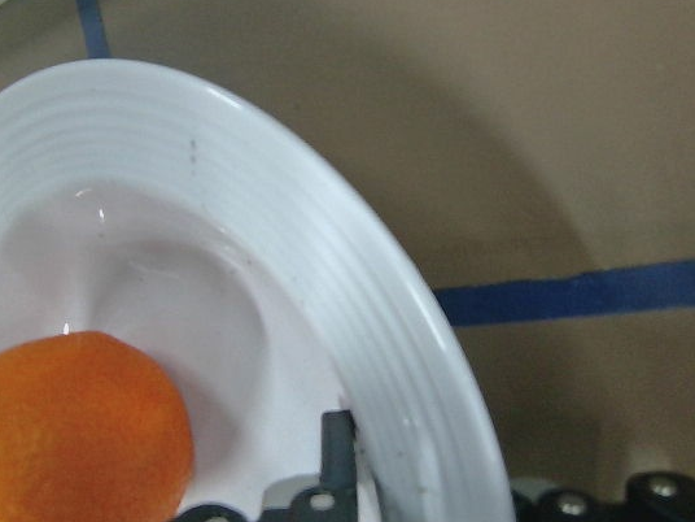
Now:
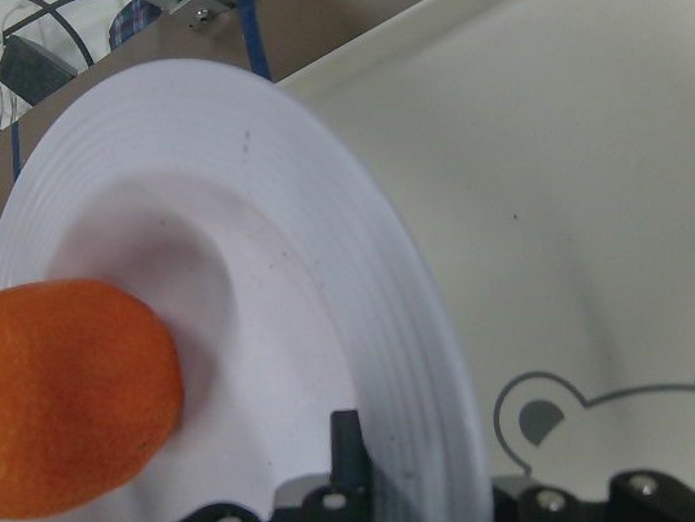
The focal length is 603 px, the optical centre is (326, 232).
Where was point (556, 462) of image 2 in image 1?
out of view
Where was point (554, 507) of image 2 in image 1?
on the gripper
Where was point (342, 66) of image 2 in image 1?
out of view
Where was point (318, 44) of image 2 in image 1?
out of view
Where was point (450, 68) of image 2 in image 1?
out of view
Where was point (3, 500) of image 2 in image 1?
out of view
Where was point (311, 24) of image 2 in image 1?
out of view
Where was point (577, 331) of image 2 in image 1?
out of view
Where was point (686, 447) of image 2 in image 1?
out of view
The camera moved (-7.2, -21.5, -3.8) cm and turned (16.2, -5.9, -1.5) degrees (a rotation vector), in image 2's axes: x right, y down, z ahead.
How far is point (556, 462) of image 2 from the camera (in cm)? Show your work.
Same point in image 1: out of view, so can't triangulate
Depth ≈ 21.3 cm
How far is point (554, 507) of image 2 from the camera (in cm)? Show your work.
Same point in image 1: it moves with the camera, so can't triangulate
Depth ≈ 10.6 cm
